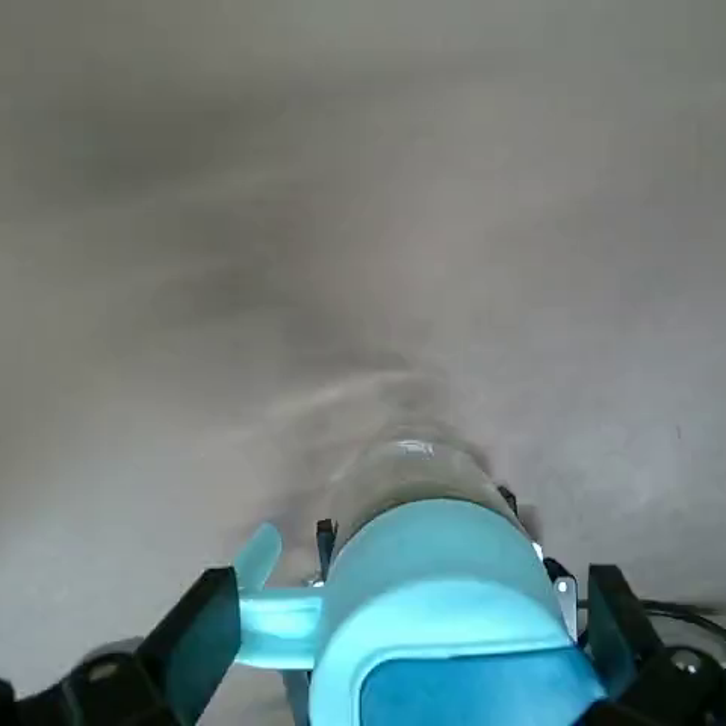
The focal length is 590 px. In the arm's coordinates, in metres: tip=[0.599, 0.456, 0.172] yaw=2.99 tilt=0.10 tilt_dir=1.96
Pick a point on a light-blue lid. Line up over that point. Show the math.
Light-blue lid: at (448, 604)
Where the gripper would land: (416, 570)
Gap right in the image ≈ 0.008 m
Gap up in the image ≈ 0.008 m, after correcting for the viewing angle (in raw pixels, the point is below the landing spot)
Image right, in the arm's axes = (cos(yaw), sin(yaw)) = (cos(2.99), sin(2.99)) = (-0.989, 0.151)
Image up, in the arm's axes = (-sin(yaw), cos(yaw)) = (-0.151, -0.989)
Move = gap right · image right + gap up · image up = 0.008 · (-0.989, 0.151) + 0.008 · (-0.151, -0.989) = (-0.009, -0.007) m
Target = tip + move = (0.599, 0.456) + (-0.009, -0.007) = (0.590, 0.449) m
Distance to move = √((-0.009)² + (-0.007)²) = 0.011 m
Lined up before the move (within 0.02 m)? 0.011 < 0.02, so yes
